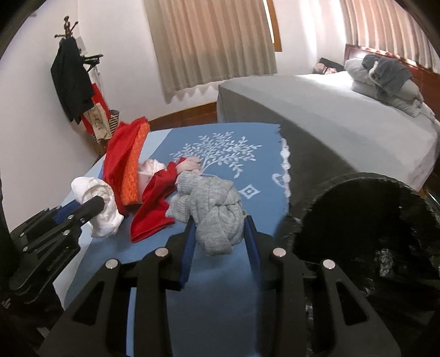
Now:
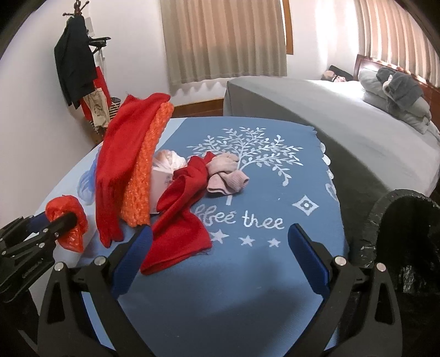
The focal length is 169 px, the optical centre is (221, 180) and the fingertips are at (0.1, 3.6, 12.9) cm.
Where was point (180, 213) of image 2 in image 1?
[157, 201]
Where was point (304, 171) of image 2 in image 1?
[256, 165]
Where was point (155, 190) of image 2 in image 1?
[141, 188]
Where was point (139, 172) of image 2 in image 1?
[128, 174]
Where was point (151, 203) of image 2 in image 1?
[139, 196]
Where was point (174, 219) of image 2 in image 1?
[154, 205]
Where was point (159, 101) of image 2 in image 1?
[140, 123]
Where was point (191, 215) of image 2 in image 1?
[164, 203]
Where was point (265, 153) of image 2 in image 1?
[227, 153]
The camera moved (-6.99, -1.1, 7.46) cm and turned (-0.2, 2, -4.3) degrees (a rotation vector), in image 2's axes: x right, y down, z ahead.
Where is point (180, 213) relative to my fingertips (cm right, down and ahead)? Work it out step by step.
Same point in image 1: (157, 201)
Lens distortion: too large to triangulate
Depth by eye ≈ 18.2 cm
Right of the camera ≈ -4.5 cm
Down from the camera ≈ 3.7 cm
Offset = (right, down, depth) - fingertips = (-4.5, 3.7, 18.2) - (0.1, 3.6, 12.9) = (-4.6, 0.1, 5.3) cm
Between the fingers? no
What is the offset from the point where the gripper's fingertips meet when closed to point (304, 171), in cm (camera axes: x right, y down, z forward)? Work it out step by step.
Same point in image 1: (256, 165)
Lens distortion: too large to triangulate
Depth by eye ≈ 23.3 cm
Right of the camera ≈ 12.6 cm
Down from the camera ≈ -1.3 cm
Offset = (right, down, depth) - fingertips = (12.6, -1.3, 23.3) - (0.1, 3.6, 12.9) = (12.5, -4.9, 10.4) cm
Between the fingers? no
